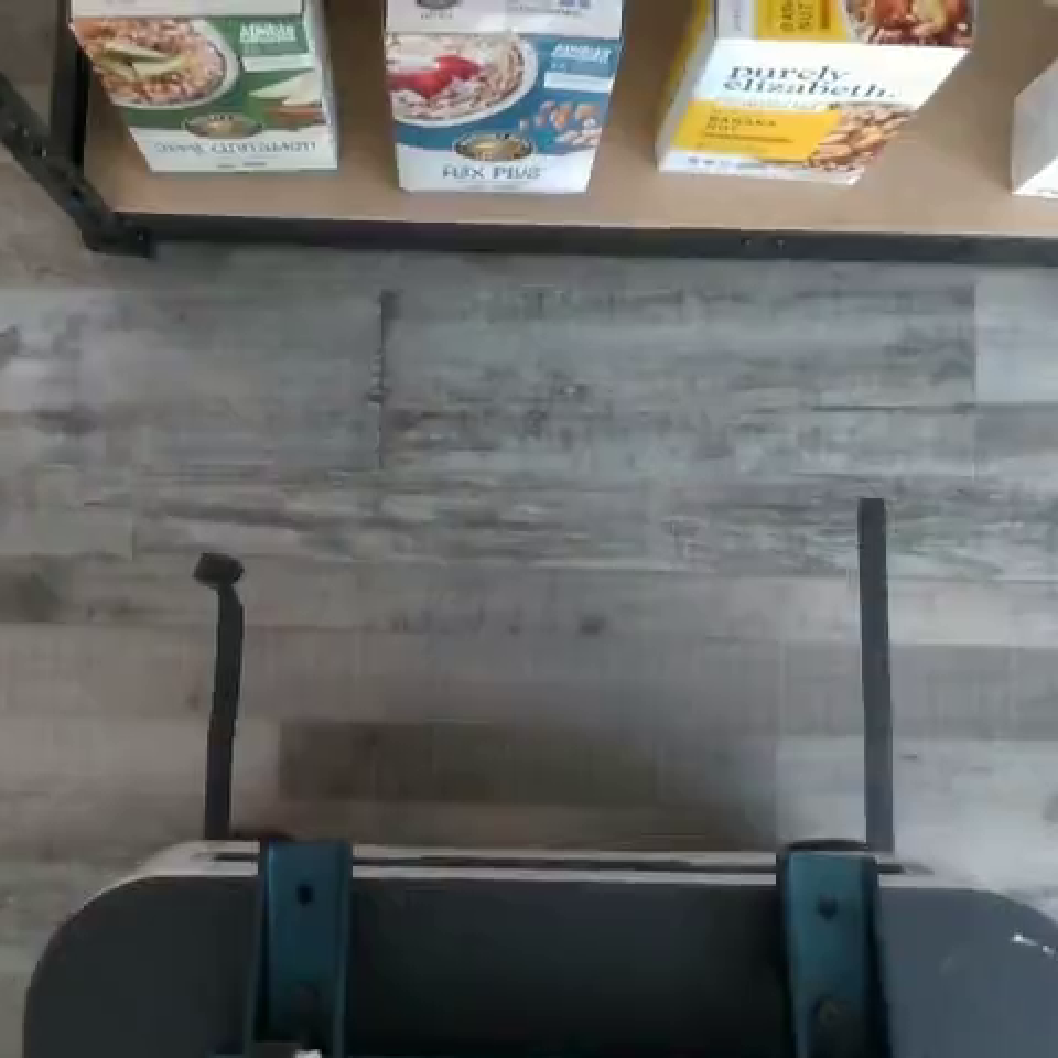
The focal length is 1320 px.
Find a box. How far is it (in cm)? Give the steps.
Position in the image: (499, 82)
Opposite edges: (391, 96), (609, 96)
Apparent size = 609 - 391 = 218 px
Real size ≈ 12.2 cm
Distance = focal length * real size / apparent size = 1320 * 12.2 / 218 = 73.9 cm
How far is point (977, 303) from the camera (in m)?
0.947
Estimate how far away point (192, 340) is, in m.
0.978
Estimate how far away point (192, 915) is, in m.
0.621
